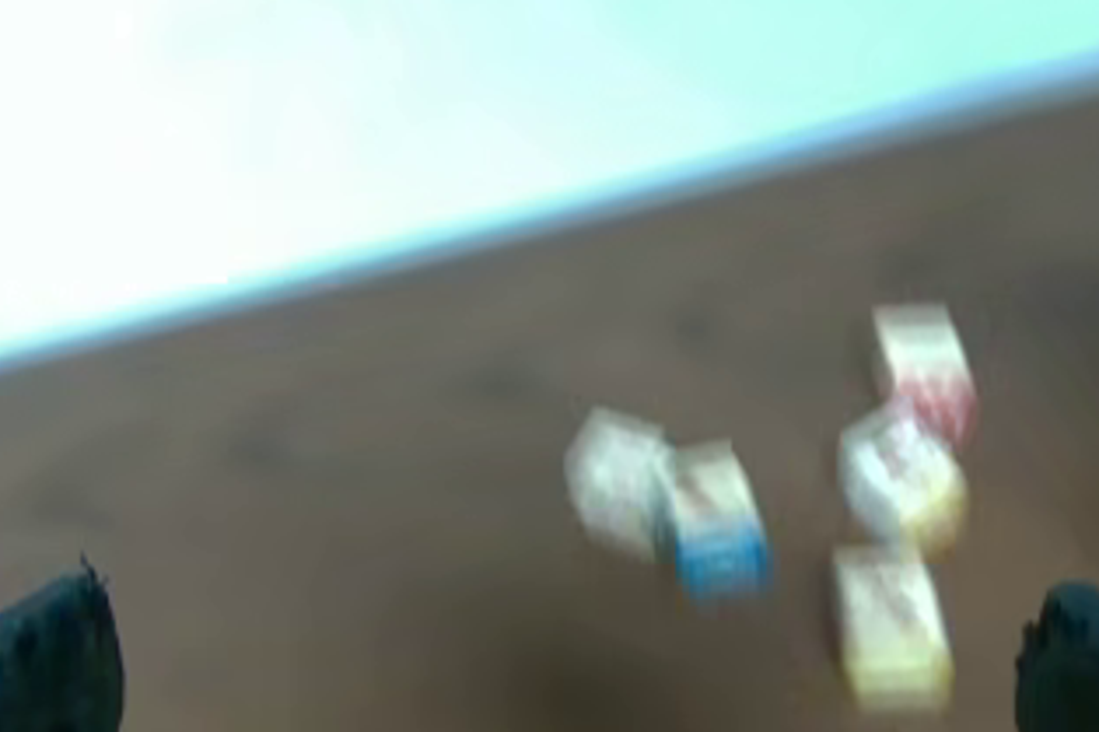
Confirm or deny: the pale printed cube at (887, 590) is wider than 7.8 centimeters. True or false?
false
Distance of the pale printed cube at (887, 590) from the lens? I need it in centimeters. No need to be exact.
39 centimeters
